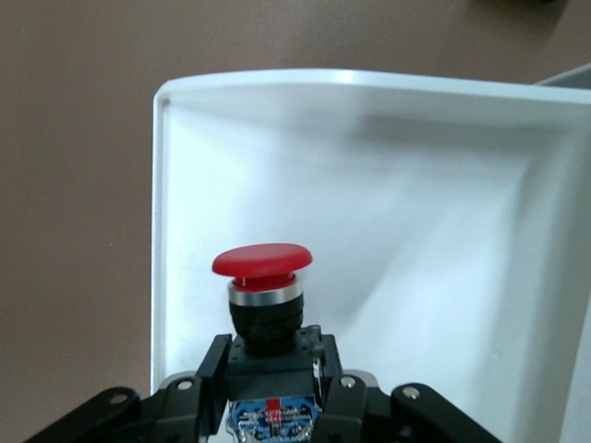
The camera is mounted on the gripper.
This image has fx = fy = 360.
Prompt: Say the depth of the spot at pixel (136, 37). [cm] A rough figure will do. Leave out the unit.
Response: 30

Prompt: Checking: how far is the spot at pixel (563, 140) from my camera right now, in cm? A rough figure will do. Leave out the unit.
Response: 16

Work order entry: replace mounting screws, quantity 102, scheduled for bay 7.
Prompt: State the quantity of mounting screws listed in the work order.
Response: 102 screws

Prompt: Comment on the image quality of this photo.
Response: The photo is slightly soft and grainy, with a bright, washed-out white area.

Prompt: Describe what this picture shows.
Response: A red mushroom-shaped push button on a black base, with black gripper parts and a blue circuit board around it, is seen in front of an empty white tray on a brown surface.

